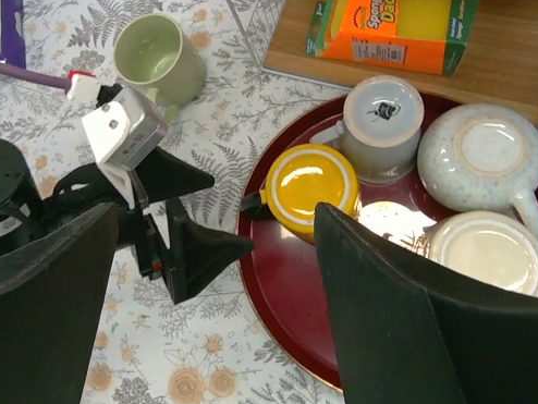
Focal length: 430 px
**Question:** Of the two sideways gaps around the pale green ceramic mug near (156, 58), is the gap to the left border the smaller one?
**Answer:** Yes.

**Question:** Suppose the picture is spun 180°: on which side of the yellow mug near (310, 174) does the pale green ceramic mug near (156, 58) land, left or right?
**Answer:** Right.

